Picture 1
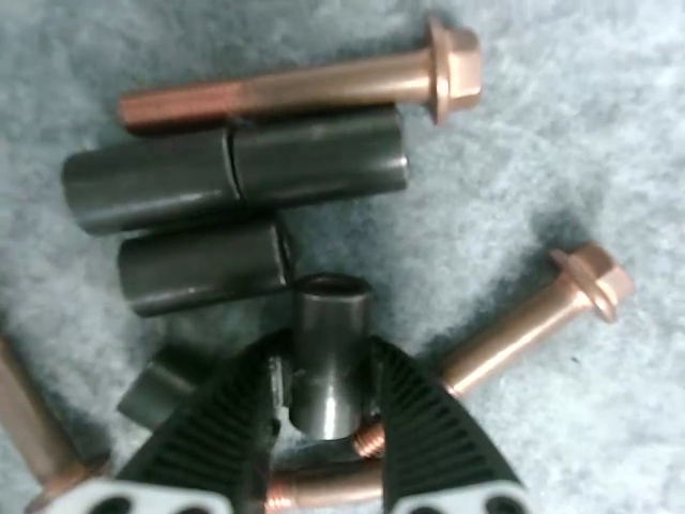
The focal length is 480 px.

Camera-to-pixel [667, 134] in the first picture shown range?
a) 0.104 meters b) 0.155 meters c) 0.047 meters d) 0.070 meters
a) 0.104 meters
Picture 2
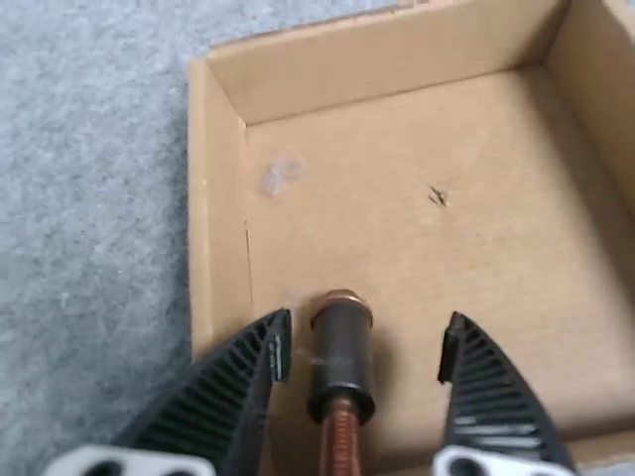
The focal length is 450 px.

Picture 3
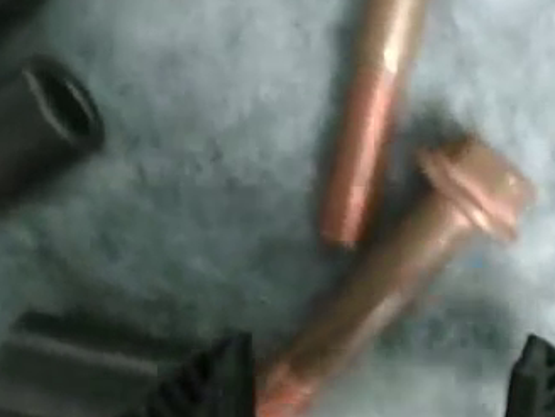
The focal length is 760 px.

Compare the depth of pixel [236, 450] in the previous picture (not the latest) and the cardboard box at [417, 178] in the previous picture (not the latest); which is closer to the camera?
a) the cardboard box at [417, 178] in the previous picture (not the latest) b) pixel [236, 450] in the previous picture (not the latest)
b) pixel [236, 450] in the previous picture (not the latest)
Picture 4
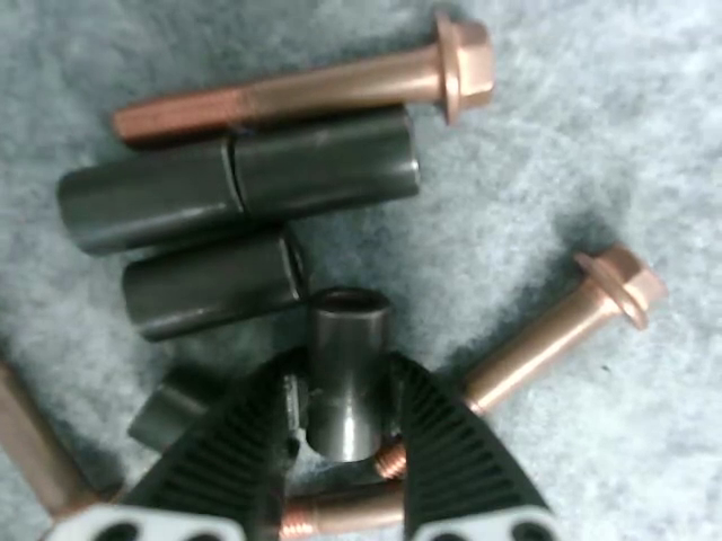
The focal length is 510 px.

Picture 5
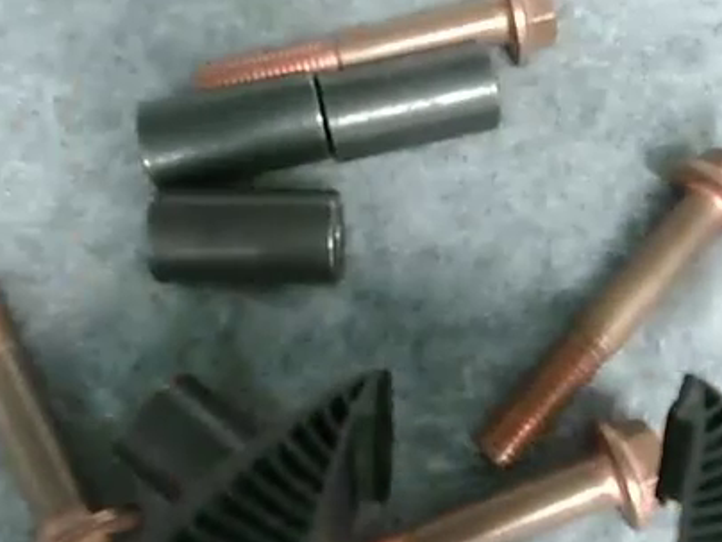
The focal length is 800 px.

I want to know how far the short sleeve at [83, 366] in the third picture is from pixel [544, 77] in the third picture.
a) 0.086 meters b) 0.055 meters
a) 0.086 meters
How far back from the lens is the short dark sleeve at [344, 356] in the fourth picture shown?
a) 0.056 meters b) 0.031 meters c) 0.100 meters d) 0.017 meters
c) 0.100 meters
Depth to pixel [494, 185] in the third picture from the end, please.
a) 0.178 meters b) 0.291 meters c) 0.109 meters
c) 0.109 meters
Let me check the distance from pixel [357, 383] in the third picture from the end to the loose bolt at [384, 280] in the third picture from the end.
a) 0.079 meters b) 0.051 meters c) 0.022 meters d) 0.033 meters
c) 0.022 meters
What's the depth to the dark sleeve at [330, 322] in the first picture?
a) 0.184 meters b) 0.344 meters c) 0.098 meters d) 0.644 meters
c) 0.098 meters
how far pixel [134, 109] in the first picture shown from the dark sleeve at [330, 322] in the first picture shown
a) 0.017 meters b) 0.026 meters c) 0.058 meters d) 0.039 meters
c) 0.058 meters
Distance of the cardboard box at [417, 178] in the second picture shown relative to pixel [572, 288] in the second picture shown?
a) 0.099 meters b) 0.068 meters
b) 0.068 meters
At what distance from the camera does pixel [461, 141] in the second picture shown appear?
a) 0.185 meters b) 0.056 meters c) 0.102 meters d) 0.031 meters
a) 0.185 meters
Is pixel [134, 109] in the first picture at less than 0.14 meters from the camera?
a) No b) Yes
b) Yes
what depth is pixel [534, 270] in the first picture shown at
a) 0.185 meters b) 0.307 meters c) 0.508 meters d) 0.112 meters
d) 0.112 meters
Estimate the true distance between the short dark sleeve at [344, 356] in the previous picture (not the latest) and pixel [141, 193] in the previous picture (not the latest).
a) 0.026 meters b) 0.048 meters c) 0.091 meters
b) 0.048 meters
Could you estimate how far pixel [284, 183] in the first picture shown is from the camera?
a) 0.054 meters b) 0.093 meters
b) 0.093 meters
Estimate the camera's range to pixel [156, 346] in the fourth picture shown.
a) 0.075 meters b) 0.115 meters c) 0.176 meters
b) 0.115 meters
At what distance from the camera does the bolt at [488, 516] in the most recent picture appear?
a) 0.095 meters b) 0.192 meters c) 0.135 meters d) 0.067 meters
c) 0.135 meters
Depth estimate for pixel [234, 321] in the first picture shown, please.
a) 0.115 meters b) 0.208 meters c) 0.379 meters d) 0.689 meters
a) 0.115 meters
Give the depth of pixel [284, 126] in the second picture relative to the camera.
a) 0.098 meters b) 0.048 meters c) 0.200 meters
c) 0.200 meters
